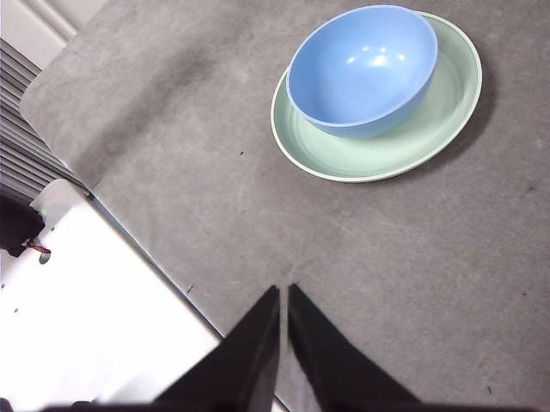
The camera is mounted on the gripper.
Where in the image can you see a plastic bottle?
I can't find the plastic bottle in this picture.
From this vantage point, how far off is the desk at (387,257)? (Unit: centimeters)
~32.6 cm
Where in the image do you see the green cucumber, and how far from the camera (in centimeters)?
I can't tell, because I don't see any green cucumber.
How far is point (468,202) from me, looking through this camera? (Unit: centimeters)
~31.8 cm
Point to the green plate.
(451,106)
